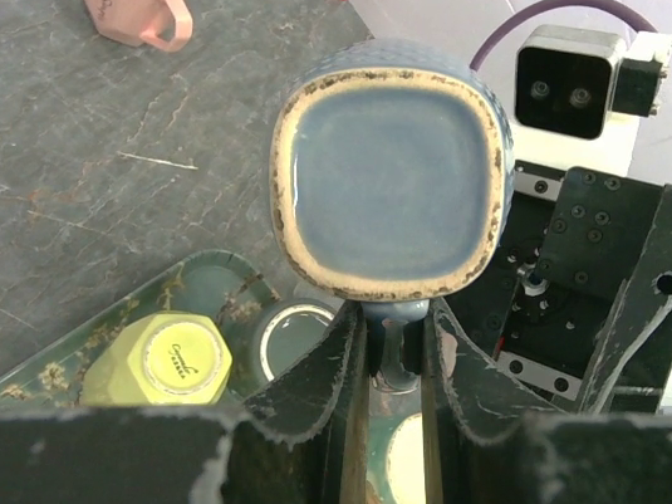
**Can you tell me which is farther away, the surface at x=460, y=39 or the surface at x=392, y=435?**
the surface at x=460, y=39

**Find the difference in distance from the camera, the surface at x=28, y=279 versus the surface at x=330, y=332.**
about 320 mm

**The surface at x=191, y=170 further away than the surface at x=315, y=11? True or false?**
false

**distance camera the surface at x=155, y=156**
about 516 mm

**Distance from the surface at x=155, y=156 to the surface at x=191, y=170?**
about 34 mm

